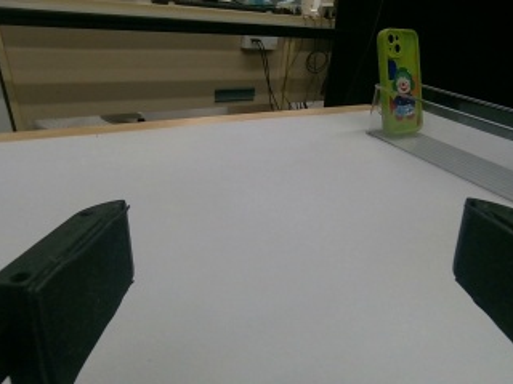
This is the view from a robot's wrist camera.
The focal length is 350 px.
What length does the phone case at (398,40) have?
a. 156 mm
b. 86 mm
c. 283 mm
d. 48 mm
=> a
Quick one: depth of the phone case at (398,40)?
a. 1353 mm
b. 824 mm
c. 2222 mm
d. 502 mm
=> d
